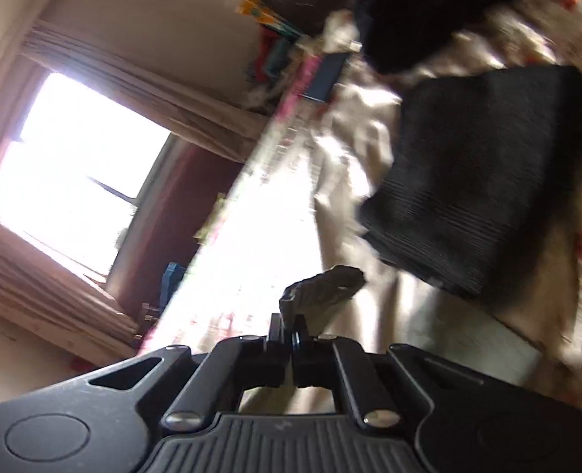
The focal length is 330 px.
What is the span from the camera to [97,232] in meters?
2.364

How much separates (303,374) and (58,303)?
2.667 m

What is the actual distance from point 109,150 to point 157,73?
2.418 ft

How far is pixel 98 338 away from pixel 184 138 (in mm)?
1566

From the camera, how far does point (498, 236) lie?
0.193m

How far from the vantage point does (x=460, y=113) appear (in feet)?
0.888

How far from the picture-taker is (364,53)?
41.1 cm

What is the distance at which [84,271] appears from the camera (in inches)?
90.16

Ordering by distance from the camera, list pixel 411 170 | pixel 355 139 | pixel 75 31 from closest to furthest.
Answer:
pixel 411 170 → pixel 355 139 → pixel 75 31

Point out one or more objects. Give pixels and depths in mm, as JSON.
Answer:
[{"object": "folded dark garment", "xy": [482, 172], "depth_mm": 233}]

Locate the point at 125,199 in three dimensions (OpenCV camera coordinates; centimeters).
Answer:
(-124.7, -28.1, 232.5)

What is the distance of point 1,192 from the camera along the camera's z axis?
2.061m

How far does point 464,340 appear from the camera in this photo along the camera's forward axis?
206 millimetres

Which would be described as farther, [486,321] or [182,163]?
[182,163]

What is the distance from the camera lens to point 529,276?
0.608 ft

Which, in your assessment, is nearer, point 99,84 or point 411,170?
point 411,170

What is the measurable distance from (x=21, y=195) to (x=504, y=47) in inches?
121.55

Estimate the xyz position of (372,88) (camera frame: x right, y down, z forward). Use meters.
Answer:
(0.133, -0.241, 0.501)
